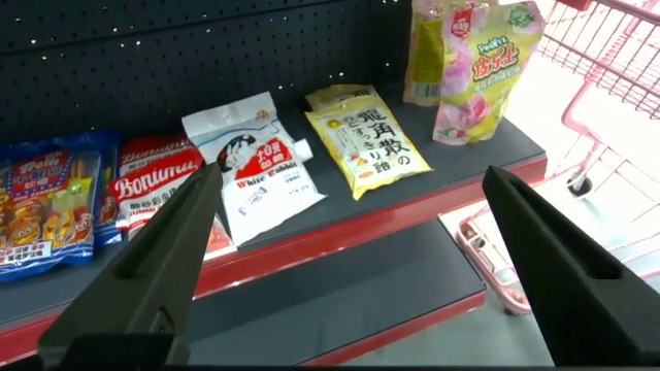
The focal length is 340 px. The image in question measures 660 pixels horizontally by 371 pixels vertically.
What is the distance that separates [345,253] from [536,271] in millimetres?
764

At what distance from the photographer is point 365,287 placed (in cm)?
79.5

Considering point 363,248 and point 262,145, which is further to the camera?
point 363,248

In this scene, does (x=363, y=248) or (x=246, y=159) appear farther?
(x=363, y=248)

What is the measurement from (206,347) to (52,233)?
41.6 centimetres

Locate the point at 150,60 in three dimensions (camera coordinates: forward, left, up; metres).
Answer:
(0.493, 0.257, 0.193)

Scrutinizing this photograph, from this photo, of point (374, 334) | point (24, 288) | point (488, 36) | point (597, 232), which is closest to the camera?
point (24, 288)

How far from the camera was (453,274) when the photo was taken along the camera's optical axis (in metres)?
0.817

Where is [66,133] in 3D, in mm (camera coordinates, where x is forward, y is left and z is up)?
(521, 400, 91)

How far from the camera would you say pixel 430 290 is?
79.3 centimetres

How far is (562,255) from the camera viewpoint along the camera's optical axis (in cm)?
8.5

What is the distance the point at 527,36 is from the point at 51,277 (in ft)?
2.276

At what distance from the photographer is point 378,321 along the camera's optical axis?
750 millimetres

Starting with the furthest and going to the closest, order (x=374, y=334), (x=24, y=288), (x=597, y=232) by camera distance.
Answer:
(x=597, y=232) > (x=374, y=334) > (x=24, y=288)

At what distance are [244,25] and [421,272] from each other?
0.649 metres

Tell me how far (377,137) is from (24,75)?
49.2cm

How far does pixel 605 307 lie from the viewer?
0.235ft

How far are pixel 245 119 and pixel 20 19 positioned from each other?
286 mm

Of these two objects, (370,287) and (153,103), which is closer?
(153,103)

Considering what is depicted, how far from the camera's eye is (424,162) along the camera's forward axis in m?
0.511

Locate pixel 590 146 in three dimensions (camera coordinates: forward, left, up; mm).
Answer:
(980, -774, 133)

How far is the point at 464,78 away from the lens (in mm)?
474

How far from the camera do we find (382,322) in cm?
74.9
